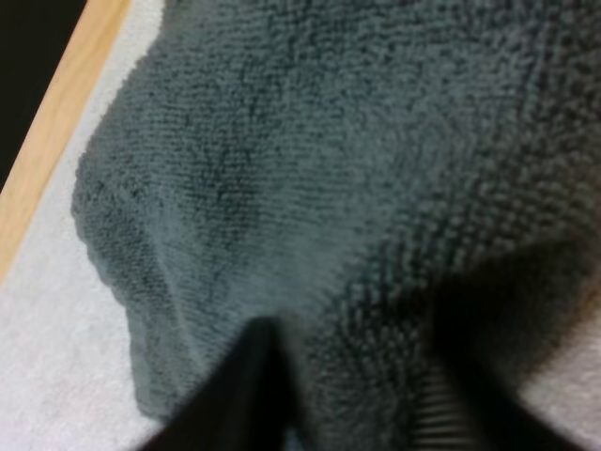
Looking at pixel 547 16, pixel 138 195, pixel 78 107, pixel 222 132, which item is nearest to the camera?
pixel 547 16

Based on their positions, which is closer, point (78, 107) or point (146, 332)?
point (146, 332)

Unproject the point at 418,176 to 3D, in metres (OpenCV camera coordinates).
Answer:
(0.018, -0.009, 0.092)

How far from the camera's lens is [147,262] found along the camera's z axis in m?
0.159

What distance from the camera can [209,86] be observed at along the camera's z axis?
0.120 m

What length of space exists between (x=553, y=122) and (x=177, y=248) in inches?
3.57

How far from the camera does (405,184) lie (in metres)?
0.093

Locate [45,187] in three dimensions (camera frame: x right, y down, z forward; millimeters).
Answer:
(-110, -20, 242)

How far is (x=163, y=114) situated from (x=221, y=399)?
74 millimetres

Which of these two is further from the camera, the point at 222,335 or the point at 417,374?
the point at 222,335

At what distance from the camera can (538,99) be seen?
0.085 metres

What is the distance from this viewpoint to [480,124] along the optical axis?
8.8 cm

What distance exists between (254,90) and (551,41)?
0.055 m

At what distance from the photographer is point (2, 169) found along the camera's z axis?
267mm

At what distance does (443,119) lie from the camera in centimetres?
9.1

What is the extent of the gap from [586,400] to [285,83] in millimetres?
85

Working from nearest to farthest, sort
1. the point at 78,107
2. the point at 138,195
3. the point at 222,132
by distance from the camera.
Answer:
1. the point at 222,132
2. the point at 138,195
3. the point at 78,107

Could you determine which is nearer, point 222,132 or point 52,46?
point 222,132

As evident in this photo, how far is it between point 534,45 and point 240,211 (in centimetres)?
6.6

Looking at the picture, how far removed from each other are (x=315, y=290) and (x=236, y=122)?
0.041m

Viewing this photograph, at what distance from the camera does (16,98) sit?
0.840ft

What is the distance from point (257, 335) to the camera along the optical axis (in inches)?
4.07

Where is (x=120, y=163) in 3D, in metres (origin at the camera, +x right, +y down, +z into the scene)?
(-0.047, -0.018, 0.146)
